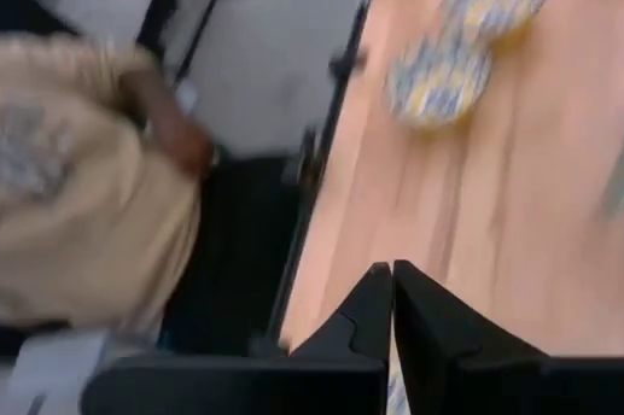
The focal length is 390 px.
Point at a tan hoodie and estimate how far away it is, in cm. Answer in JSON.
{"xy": [80, 208], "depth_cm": 66.7}
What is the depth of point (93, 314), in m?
0.698
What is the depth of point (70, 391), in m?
0.660
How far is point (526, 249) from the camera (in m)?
0.389
